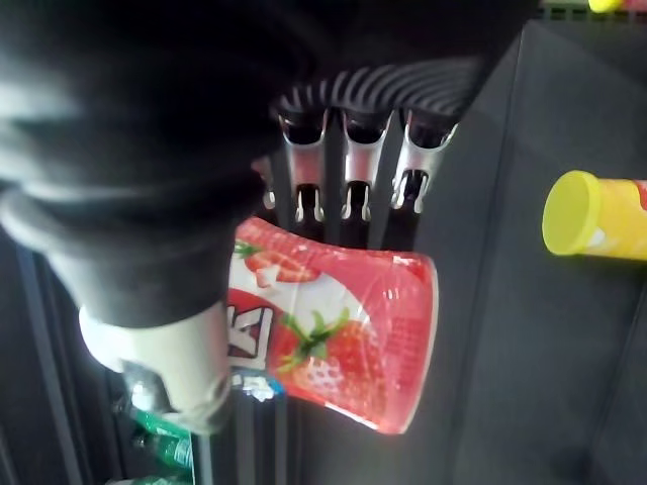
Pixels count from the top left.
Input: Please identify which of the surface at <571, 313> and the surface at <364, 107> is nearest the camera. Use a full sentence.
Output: In the comparison between the surface at <571, 313> and the surface at <364, 107>, the closer to the camera is the surface at <364, 107>.
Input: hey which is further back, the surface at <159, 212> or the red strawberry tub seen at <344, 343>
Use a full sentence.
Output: Comparing the red strawberry tub seen at <344, 343> and the surface at <159, 212>, the more distant object is the red strawberry tub seen at <344, 343>.
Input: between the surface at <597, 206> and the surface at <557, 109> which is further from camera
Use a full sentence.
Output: Between the surface at <597, 206> and the surface at <557, 109>, the one lying at greater depth is the surface at <557, 109>.
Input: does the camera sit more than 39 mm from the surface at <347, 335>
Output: Yep
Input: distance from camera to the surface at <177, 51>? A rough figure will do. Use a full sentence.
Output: The camera sees the surface at <177, 51> at a depth of 41 mm.
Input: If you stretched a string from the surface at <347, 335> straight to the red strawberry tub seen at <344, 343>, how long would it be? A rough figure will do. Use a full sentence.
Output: The surface at <347, 335> and the red strawberry tub seen at <344, 343> sit about 2 mm from each other.
